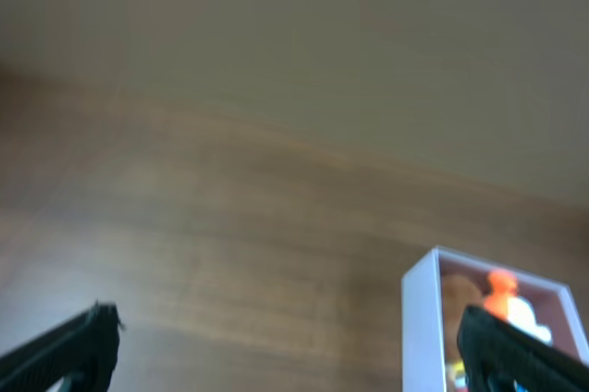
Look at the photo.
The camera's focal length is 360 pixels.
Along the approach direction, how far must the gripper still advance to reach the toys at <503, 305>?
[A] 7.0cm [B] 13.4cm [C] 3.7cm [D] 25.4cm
D
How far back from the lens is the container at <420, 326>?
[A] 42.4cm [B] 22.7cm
A
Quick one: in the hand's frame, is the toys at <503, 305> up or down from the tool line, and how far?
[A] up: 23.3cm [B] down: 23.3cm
B
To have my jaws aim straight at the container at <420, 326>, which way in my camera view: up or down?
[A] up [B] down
B
